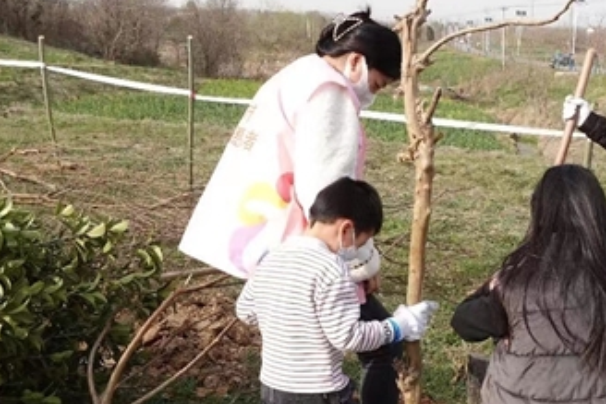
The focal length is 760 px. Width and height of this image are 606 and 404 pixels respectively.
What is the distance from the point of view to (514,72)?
87.8ft

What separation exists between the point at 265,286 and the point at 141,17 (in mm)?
32093

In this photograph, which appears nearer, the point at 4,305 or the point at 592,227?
the point at 592,227

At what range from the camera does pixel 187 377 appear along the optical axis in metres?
3.33

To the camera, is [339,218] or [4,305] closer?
[339,218]

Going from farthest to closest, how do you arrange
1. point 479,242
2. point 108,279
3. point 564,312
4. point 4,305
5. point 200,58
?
1. point 200,58
2. point 479,242
3. point 108,279
4. point 4,305
5. point 564,312

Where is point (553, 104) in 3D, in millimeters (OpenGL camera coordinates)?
(6747, 2658, -19867)

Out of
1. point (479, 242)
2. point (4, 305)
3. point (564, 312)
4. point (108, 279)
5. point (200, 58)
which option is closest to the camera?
point (564, 312)

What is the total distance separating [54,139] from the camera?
32.3 feet

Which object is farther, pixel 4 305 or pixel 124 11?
pixel 124 11

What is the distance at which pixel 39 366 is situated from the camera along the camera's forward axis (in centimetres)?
259

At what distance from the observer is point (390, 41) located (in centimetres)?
204

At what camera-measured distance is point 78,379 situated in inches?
109

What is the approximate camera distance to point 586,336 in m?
1.66

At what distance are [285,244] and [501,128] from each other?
17.5 ft

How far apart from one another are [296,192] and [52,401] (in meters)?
1.10

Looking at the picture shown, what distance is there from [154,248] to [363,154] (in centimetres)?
130

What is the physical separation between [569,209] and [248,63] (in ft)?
107

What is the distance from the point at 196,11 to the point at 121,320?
31794 millimetres

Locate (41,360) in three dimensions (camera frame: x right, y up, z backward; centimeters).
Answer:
(-84, -52, -258)

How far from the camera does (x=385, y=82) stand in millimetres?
2071

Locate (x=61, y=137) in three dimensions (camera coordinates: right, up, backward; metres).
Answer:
(-3.35, 0.90, -11.22)

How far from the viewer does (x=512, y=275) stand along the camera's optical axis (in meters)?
1.75
